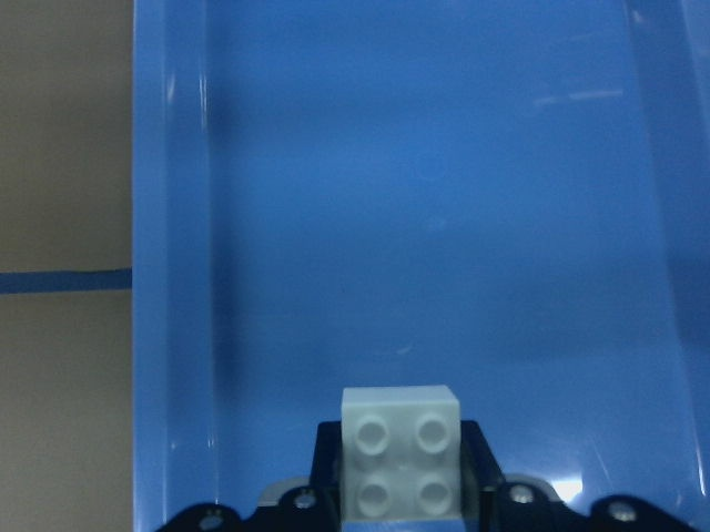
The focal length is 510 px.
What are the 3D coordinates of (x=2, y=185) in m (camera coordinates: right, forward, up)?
(-0.163, 0.233, 0.036)

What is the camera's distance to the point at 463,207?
0.229 m

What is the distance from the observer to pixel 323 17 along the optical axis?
0.799ft

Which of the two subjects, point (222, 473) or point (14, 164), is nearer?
point (222, 473)

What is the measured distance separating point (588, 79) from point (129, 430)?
0.259 m

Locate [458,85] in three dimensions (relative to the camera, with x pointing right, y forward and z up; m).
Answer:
(0.046, 0.238, 0.083)

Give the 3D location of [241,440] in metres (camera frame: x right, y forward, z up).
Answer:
(-0.050, 0.215, -0.074)

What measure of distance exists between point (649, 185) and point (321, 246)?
0.150 meters

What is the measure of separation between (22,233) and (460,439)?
0.209 metres

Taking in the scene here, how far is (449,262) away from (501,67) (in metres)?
0.096

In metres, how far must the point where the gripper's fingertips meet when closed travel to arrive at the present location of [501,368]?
0.077

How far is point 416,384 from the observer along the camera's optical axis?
218mm

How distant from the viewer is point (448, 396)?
14.1cm

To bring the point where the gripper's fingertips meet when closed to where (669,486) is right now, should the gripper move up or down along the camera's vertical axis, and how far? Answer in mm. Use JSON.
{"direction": "down", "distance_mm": 33}

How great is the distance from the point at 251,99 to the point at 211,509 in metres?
0.184

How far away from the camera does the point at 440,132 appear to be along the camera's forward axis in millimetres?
235

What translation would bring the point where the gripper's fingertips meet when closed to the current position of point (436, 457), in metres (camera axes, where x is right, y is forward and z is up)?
(0.008, -0.027, 0.008)

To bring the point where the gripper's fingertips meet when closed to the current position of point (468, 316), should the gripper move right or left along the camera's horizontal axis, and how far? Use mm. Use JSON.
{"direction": "right", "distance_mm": 35}

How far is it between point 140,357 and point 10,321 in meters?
0.078

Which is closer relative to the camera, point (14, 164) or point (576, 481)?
point (576, 481)

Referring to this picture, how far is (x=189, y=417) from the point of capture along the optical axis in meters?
0.212

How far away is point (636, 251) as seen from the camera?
226 mm

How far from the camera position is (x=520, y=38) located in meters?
0.242

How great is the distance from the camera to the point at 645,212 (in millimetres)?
229
